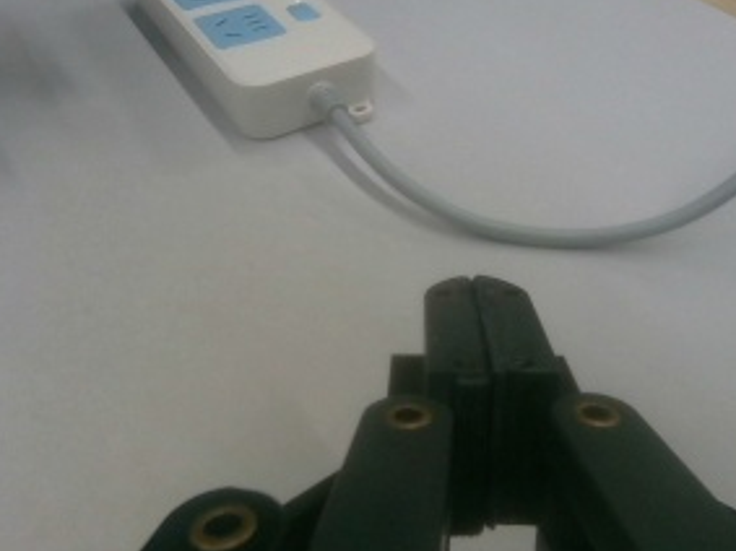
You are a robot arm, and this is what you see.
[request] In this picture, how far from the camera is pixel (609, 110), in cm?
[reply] About 28.4 cm.
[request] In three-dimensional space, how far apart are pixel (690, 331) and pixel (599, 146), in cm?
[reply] Close to 10.8 cm.
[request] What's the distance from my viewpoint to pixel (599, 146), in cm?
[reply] About 26.5 cm.
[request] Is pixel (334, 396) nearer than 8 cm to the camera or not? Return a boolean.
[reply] false
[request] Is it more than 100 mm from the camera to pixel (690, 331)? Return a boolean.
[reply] true
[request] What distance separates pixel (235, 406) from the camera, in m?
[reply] Estimated at 0.180 m.
